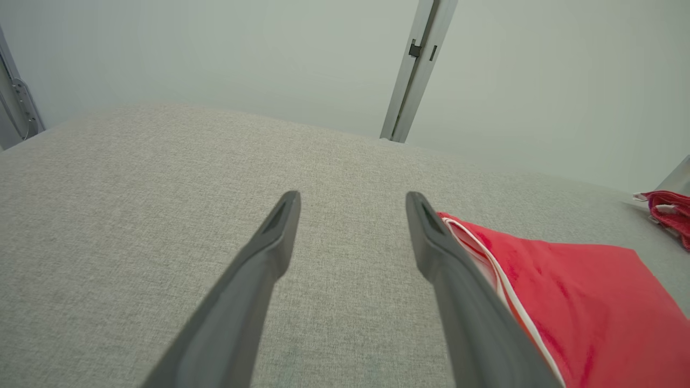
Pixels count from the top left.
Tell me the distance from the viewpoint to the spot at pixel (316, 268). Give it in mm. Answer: 205 mm.
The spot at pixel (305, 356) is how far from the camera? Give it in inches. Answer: 6.2 in.
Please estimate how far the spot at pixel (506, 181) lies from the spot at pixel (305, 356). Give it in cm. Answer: 37.1 cm.
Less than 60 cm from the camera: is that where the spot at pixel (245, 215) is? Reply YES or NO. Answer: YES.
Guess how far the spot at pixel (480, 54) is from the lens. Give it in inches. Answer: 24.5 in.
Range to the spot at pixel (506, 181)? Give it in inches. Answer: 15.4 in.
